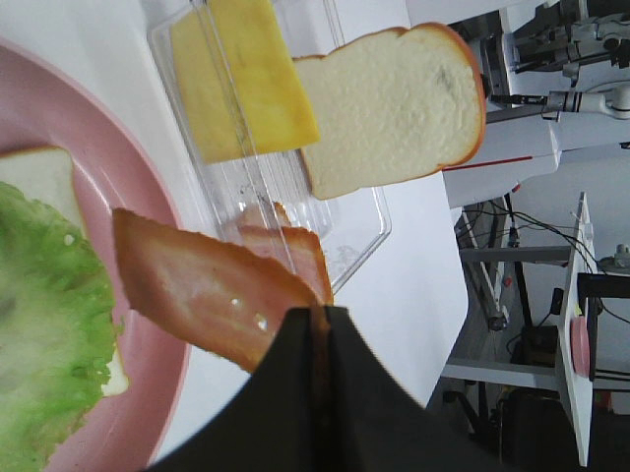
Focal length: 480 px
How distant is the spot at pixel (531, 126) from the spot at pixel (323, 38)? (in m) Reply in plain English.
The distance is about 1.445 meters.

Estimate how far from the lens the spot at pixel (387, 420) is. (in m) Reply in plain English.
Roughly 0.071 meters from the viewpoint.

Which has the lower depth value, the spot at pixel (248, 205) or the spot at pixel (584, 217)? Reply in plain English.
Looks like the spot at pixel (248, 205).

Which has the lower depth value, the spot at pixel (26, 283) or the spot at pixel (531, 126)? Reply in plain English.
That would be the spot at pixel (26, 283).

